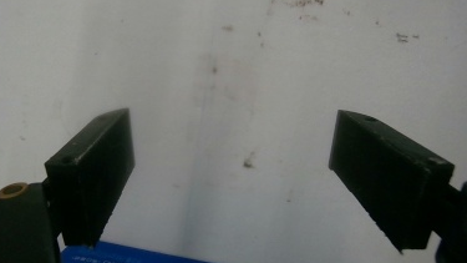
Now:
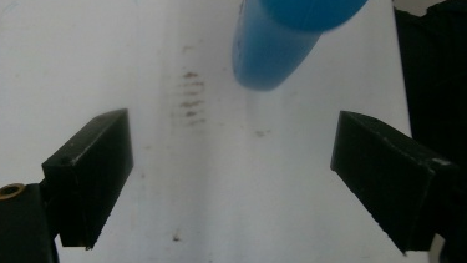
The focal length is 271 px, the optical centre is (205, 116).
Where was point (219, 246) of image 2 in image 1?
[305, 183]
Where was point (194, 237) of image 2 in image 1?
[274, 166]
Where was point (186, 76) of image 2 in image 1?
out of view
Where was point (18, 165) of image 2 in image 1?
[27, 22]
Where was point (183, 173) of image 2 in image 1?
[274, 77]
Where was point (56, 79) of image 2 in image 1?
out of view
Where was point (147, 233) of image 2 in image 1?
[208, 151]
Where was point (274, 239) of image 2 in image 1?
hidden
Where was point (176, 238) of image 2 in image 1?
[247, 164]
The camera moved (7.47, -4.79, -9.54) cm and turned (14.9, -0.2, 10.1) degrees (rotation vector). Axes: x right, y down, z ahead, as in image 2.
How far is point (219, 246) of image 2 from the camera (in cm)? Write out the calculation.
Match in image 1: (305, 183)
Lens distortion: small
Corrected for the turn = (305, 183) rotated by (-14.9, 0.2, -10.1) degrees = (334, 243)
Disparity in x = 334 - 219 = 115 px
Pixels from centre = 334 - 205 = 129 px
Depth = (focal length * move right - pixels from centre * move ahead) / disparity = (271 * 7.47 - 129 * (-9.54)) / 115 = (2024.37 - (-1230.66)) / 115 = 3255.03 / 115 = 28.3 cm
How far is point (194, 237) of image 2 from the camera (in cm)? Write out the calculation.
Match in image 1: (274, 166)
Lens distortion: small
Corrected for the turn = (274, 166) rotated by (-14.9, 0.2, -10.1) degrees = (296, 229)
Disparity in x = 296 - 194 = 102 px
Pixels from centre = 296 - 205 = 91 px
Depth = (focal length * move right - pixels from centre * move ahead) / disparity = (271 * 7.47 - 91 * (-9.54)) / 102 = (2024.37 - (-868.14)) / 102 = 2892.51 / 102 = 28.4 cm
